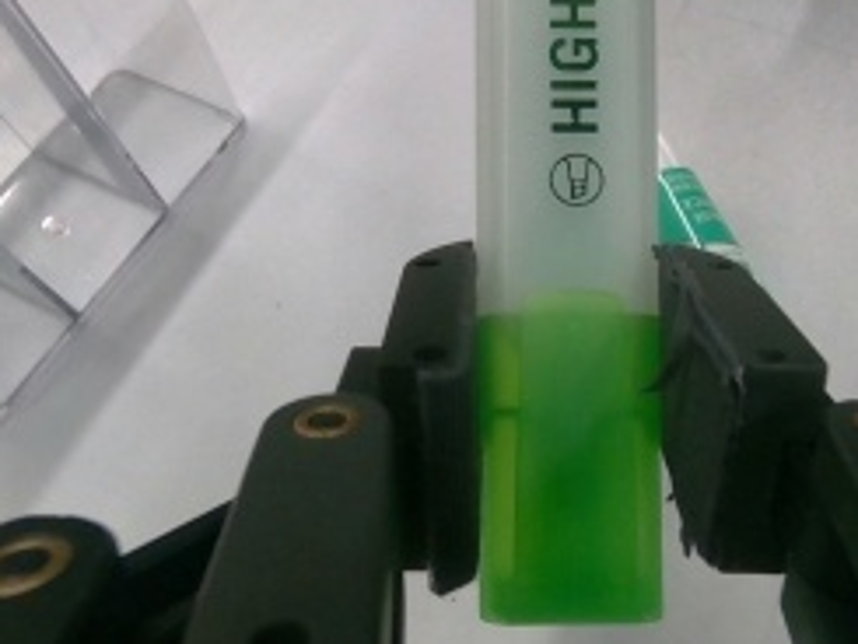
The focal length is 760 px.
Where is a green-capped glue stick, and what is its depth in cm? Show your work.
Pixel: (569, 323)
Edge pixels: (482, 293), (653, 291)
Span in pixels = sqrt((653 - 482)^2 + (293 - 291)^2) = 171 px
Real span ≈ 2.1 cm
Depth = focal length * real span / span in pixels = 760 * 2.1 / 171 = 9.3 cm
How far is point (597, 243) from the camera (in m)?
0.093
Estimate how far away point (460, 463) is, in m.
0.082
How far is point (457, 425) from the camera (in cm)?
8.1
